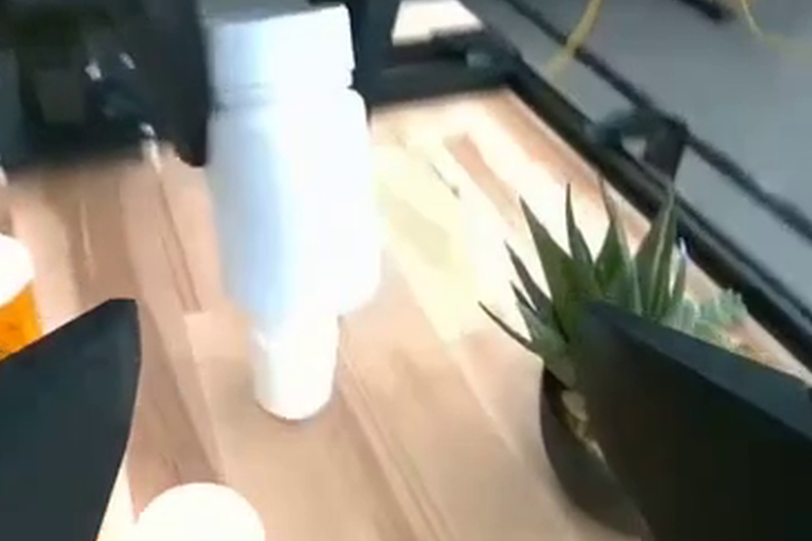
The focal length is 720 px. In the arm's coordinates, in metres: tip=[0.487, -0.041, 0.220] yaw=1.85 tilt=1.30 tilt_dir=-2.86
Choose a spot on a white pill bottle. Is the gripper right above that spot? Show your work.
White pill bottle: at (289, 131)
Spot straight below the gripper: below the picture
Gap right in the picture ≈ -0.013 m
Gap up in the picture ≈ 0.056 m
Picture right, in the arm's axes = (cos(yaw), sin(yaw)) = (cos(1.85), sin(1.85)) = (-0.276, 0.961)
Picture up, in the arm's axes = (-sin(yaw), cos(yaw)) = (-0.961, -0.276)
Move = gap right × picture right + gap up × picture up = -0.013 × (-0.276, 0.961) + 0.056 × (-0.961, -0.276) = (-0.050, -0.028) m
New position = tip + move = (0.487, -0.041) + (-0.050, -0.028) = (0.437, -0.069) m
Distance to move = √((-0.050)² + (-0.028)²) = 0.057 m
Lined up (within 0.02 m)? 0.057 ≥ 0.02, so no
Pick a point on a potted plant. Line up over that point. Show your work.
Potted plant: at (613, 276)
Spot straight below the gripper: below the picture
Gap right in the picture ≈ 0.117 m
Gap up in the picture ≈ 0.142 m
Picture right, in the arm's axes = (cos(yaw), sin(yaw)) = (cos(1.85), sin(1.85)) = (-0.276, 0.961)
Picture up, in the arm's axes = (-sin(yaw), cos(yaw)) = (-0.961, -0.276)
Move = gap right × picture right + gap up × picture up = 0.117 × (-0.276, 0.961) + 0.142 × (-0.961, -0.276) = (-0.169, 0.073) m
New position = tip + move = (0.487, -0.041) + (-0.169, 0.073) = (0.318, 0.032) m
Distance to move = √((-0.169)² + 0.073²) = 0.184 m
Already lined up (within 0.02 m)? 0.184 ≥ 0.02, so no
